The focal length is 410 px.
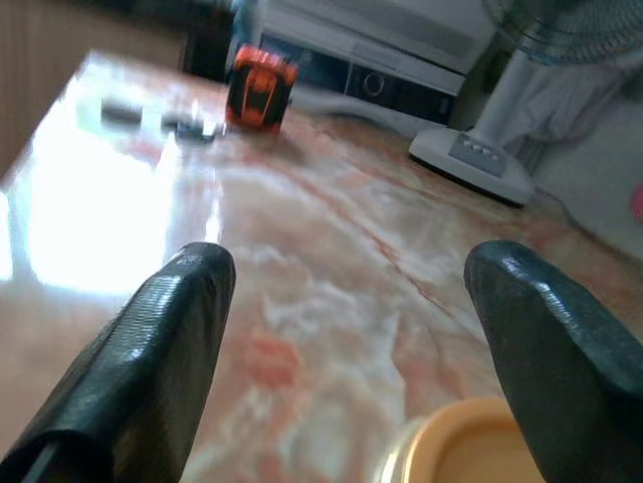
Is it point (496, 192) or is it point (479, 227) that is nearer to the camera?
point (479, 227)

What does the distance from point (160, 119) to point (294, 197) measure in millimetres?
200

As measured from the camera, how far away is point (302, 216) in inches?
15.44

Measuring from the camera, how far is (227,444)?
182 millimetres

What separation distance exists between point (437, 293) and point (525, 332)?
0.29 m

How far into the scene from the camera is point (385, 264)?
0.37 meters

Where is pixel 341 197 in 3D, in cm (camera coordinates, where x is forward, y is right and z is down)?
(46.1, 1.6, -5.0)

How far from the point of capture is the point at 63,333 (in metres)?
0.20

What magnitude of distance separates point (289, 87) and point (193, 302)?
0.52 meters

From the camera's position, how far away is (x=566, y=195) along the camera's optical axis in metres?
0.89

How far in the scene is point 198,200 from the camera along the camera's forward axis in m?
0.35

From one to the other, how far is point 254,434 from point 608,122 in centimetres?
95.1

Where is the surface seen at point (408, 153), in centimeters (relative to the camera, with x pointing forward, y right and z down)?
(75.6, 15.1, -16.4)

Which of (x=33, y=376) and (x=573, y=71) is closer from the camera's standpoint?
(x=33, y=376)

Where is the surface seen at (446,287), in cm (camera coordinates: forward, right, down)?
(37.3, 11.0, 4.2)

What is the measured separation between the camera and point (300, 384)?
22.4cm

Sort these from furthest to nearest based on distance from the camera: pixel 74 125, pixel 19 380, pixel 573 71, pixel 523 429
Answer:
pixel 573 71
pixel 74 125
pixel 19 380
pixel 523 429

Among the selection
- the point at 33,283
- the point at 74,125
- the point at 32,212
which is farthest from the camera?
the point at 74,125

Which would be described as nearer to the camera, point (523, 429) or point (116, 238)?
point (523, 429)

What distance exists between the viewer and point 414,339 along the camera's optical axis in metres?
0.29

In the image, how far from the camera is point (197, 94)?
0.62m

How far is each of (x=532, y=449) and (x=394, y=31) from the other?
1.01 meters

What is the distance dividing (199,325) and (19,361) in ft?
0.52
